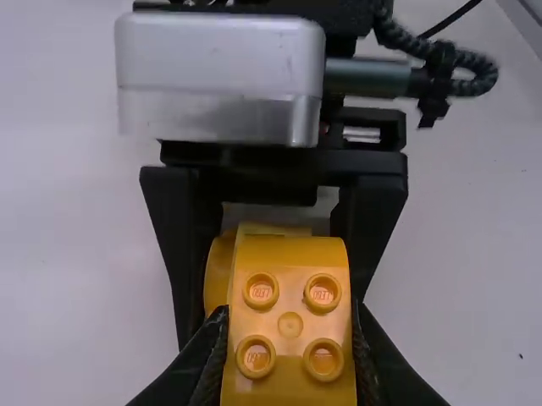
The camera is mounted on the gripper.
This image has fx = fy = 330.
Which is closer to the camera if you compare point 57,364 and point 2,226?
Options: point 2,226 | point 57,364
point 57,364
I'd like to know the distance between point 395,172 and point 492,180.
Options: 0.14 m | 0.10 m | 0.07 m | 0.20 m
0.14 m
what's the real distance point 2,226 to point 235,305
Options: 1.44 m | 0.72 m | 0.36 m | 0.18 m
0.18 m
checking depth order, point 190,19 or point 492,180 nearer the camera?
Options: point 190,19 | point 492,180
point 190,19
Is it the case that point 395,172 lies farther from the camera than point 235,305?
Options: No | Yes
Yes
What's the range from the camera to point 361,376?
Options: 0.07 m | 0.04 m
0.07 m
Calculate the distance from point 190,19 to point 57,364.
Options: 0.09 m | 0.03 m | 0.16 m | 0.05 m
0.16 m
